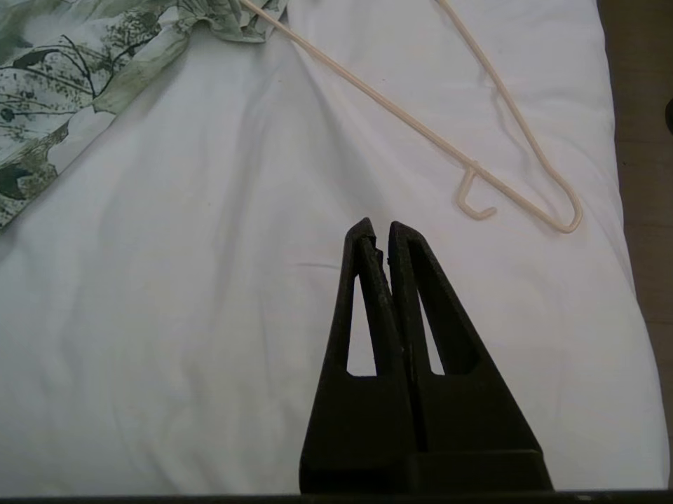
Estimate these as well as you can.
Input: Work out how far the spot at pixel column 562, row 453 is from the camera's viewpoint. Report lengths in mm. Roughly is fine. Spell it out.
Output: Two hundred fourteen millimetres
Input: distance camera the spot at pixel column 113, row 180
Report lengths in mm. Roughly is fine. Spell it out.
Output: Two hundred sixty-seven millimetres
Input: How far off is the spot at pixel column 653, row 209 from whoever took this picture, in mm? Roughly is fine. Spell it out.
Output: Eight hundred ninety-two millimetres
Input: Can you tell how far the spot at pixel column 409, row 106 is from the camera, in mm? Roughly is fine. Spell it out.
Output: Two hundred seventy-two millimetres
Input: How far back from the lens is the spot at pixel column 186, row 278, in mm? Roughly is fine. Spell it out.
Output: Two hundred forty-four millimetres
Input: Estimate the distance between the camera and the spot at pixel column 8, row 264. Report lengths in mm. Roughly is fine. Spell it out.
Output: Two hundred fifty-one millimetres
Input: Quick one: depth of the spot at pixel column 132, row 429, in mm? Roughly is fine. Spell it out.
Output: Two hundred twenty-two millimetres
